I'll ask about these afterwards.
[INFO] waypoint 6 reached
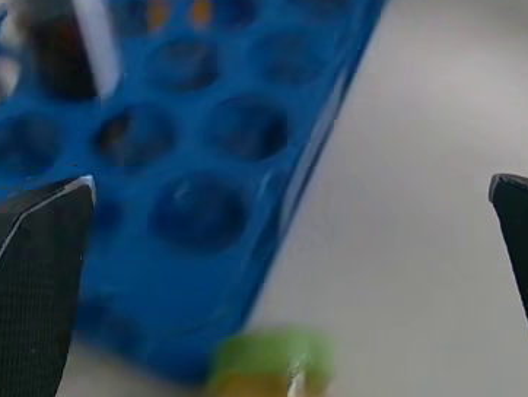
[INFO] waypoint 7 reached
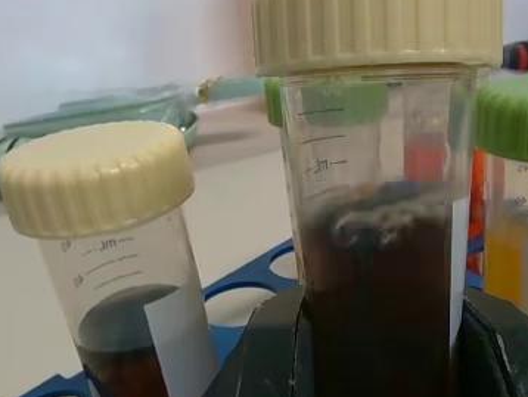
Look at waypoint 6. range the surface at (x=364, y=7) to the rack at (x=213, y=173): 98 millimetres
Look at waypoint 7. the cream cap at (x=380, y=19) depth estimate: 65 millimetres
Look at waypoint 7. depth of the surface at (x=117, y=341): 121 millimetres
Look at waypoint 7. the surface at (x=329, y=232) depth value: 76 millimetres
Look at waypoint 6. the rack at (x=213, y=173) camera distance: 176 millimetres
